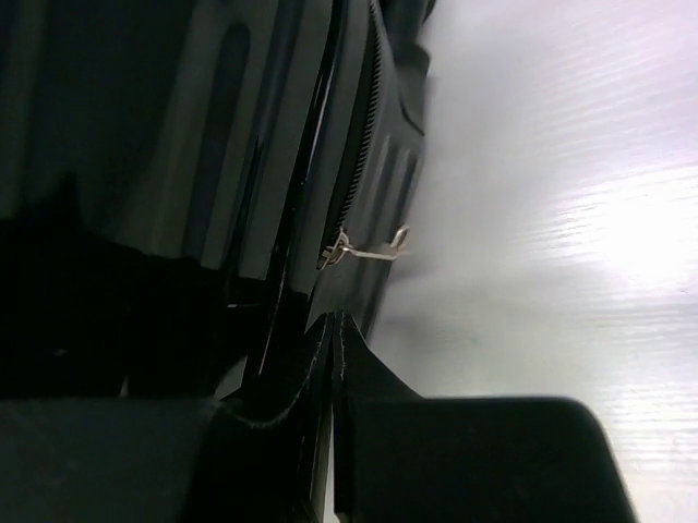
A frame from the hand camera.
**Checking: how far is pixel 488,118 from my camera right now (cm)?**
23.4 centimetres

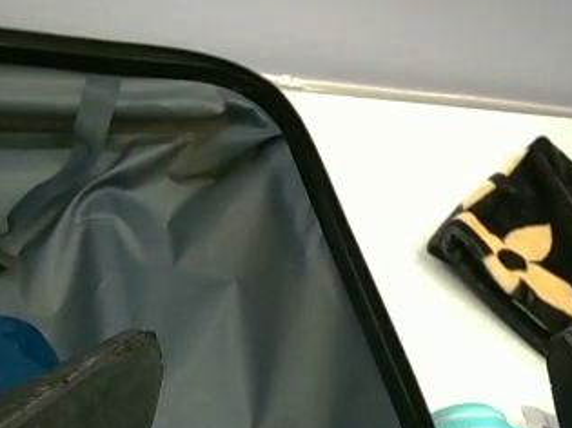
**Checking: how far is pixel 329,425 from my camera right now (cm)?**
44.3 centimetres

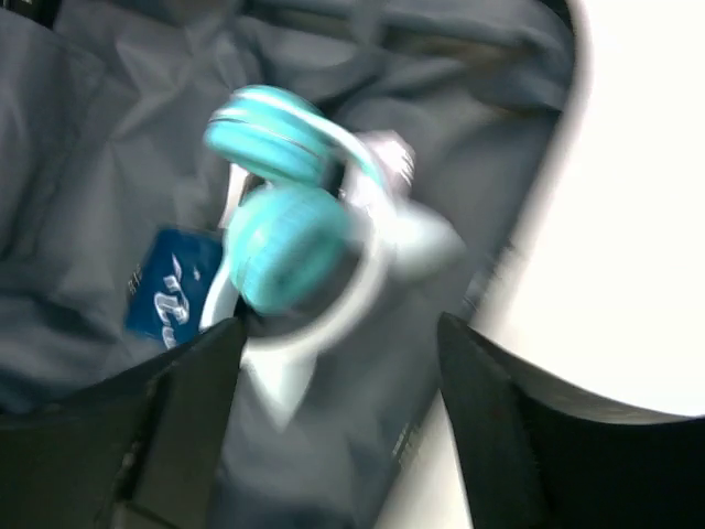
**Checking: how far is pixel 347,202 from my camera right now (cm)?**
30.6 centimetres

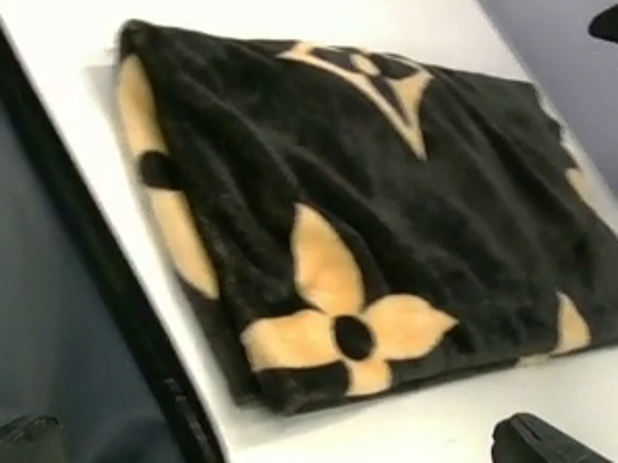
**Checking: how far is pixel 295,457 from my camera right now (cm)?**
45.3 centimetres

